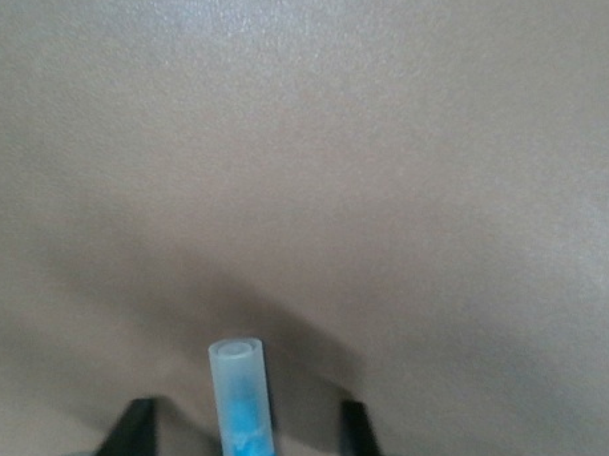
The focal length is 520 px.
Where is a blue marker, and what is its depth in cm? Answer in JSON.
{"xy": [250, 451], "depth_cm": 15.0}
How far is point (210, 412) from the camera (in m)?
0.159
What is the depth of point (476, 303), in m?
0.147
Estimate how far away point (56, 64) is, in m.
0.143
